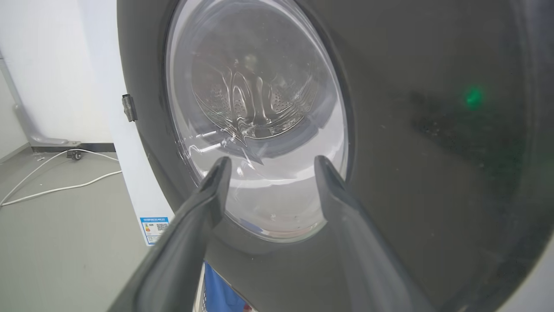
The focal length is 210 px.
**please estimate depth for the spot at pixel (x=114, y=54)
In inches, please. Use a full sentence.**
The depth of the spot at pixel (x=114, y=54) is 14.0 in.

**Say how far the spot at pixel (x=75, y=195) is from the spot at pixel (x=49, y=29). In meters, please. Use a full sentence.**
The segment joining the spot at pixel (x=75, y=195) and the spot at pixel (x=49, y=29) has a length of 0.648 m.

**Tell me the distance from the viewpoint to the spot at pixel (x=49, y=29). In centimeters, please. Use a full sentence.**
In this image, the depth of the spot at pixel (x=49, y=29) is roughly 75.5 cm.

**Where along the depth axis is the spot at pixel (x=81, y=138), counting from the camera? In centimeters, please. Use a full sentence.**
The spot at pixel (x=81, y=138) sits 100.4 cm from the camera.

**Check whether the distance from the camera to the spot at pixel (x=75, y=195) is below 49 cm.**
No

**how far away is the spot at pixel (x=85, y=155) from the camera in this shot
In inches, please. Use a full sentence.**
In camera coordinates, the spot at pixel (x=85, y=155) has a depth of 40.5 in.

